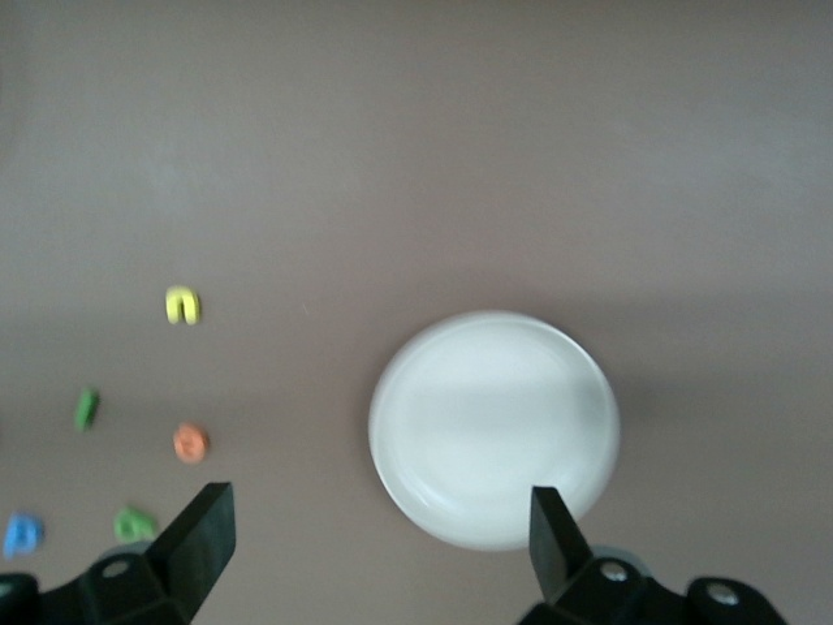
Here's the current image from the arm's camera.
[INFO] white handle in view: no
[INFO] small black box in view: no
